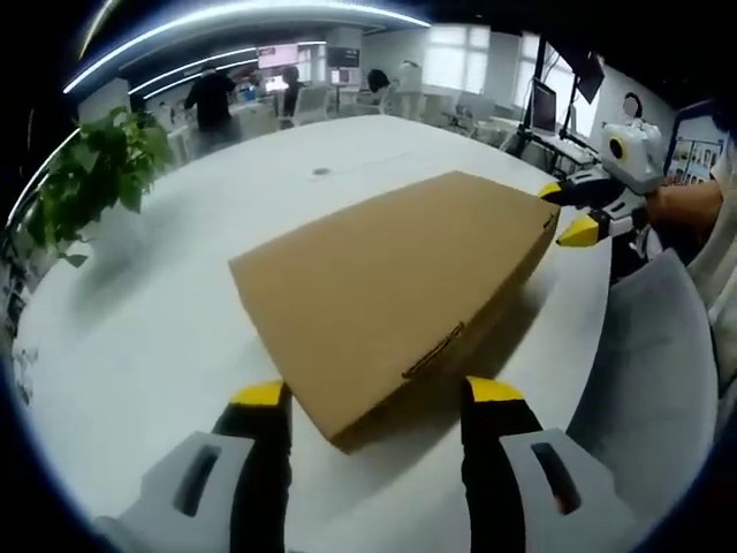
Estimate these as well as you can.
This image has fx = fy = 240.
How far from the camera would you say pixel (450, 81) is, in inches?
Around 144.5 inches.

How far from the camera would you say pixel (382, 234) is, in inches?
Around 6.8 inches.

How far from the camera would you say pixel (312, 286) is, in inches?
Around 5.4 inches.

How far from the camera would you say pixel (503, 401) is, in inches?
Around 3.2 inches.

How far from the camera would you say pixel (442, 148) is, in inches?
Around 26.9 inches.

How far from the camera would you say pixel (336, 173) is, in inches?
Around 19.4 inches.

